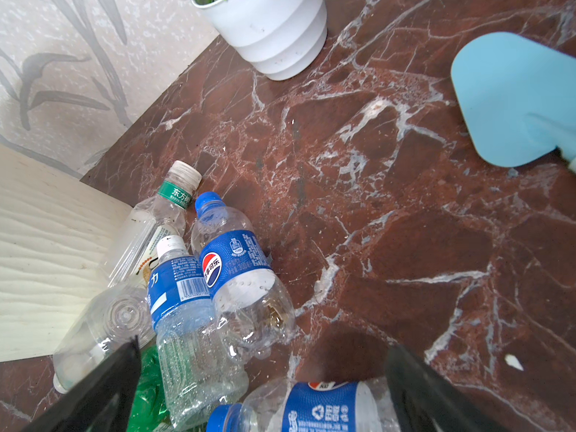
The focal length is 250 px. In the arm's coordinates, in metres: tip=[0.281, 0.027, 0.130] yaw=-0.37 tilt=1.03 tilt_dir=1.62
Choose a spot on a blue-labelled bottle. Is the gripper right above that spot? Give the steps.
Blue-labelled bottle: pixel (316, 407)
Where the gripper would land: (348, 344)
Offset right in the image ≈ -0.006 m
Offset up in the image ≈ -0.027 m
Image right, in the arm's axes = (cos(yaw), sin(yaw)) = (cos(-0.37), sin(-0.37)) = (0.932, -0.362)
Image up, in the arm's axes = (-sin(yaw), cos(yaw)) = (0.362, 0.932)
Move = offset right × image right + offset up × image up = -0.006 × (0.932, -0.362) + (-0.027) × (0.362, 0.932) = (-0.015, -0.023) m
New position = tip + move = (0.281, 0.027) + (-0.015, -0.023) = (0.266, 0.004) m
Distance to move = √((-0.015)² + (-0.023)²) = 0.027 m
Lined up (within 0.02 m)? 0.027 ≥ 0.02, so no
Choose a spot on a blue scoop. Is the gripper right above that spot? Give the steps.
Blue scoop: pixel (528, 101)
Where the gripper would land: (348, 344)
Offset right in the image ≈ 0.142 m
Offset up in the image ≈ 0.137 m
Image right, in the arm's axes = (cos(yaw), sin(yaw)) = (cos(-0.37), sin(-0.37)) = (0.932, -0.362)
Image up, in the arm's axes = (-sin(yaw), cos(yaw)) = (0.362, 0.932)
Move = offset right × image right + offset up × image up = 0.142 × (0.932, -0.362) + 0.137 × (0.362, 0.932) = (0.182, 0.076) m
New position = tip + move = (0.281, 0.027) + (0.182, 0.076) = (0.463, 0.103) m
Distance to move = √(0.182² + 0.076²) = 0.197 m
Lined up (within 0.02 m)? 0.197 ≥ 0.02, so no
